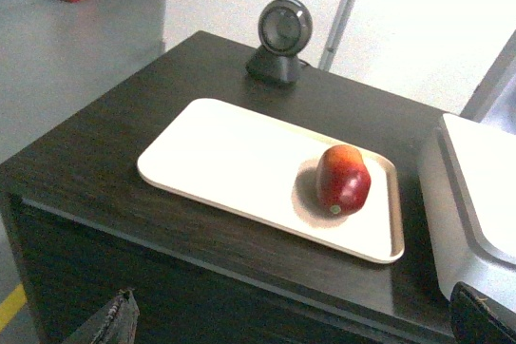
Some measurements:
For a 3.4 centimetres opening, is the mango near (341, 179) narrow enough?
No.
